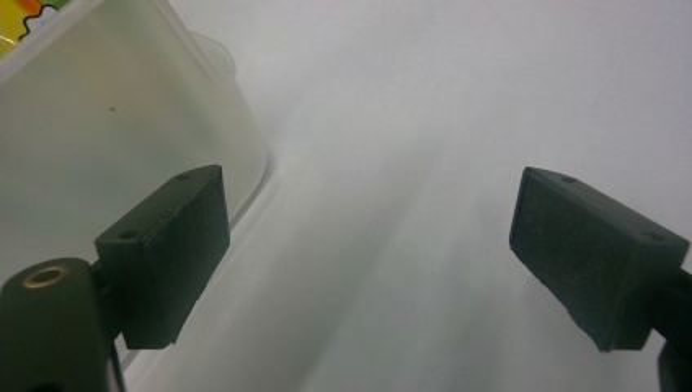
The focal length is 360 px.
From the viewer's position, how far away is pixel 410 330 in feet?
0.37

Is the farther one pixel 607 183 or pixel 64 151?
pixel 607 183

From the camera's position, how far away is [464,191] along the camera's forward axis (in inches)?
5.21

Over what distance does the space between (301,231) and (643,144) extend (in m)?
0.13

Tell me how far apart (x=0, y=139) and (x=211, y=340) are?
0.08 metres

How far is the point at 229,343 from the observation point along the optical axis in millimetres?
121

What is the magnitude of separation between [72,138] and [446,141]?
123 millimetres

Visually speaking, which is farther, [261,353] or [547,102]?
[547,102]

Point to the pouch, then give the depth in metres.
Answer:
[20, 17], 0.100 metres

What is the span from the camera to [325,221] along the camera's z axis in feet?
0.45

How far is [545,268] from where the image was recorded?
86 millimetres

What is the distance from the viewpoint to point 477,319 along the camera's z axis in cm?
11.0

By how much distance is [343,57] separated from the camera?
0.597 ft

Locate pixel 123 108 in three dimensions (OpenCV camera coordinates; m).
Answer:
(-0.056, -0.022, 0.089)

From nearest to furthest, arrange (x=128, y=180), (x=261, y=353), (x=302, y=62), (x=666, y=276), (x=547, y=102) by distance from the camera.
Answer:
(x=666, y=276) → (x=128, y=180) → (x=261, y=353) → (x=547, y=102) → (x=302, y=62)

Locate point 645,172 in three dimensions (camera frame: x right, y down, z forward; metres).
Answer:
(0.105, -0.008, 0.123)

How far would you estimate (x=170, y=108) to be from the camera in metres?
0.10

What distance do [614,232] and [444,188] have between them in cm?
7.0
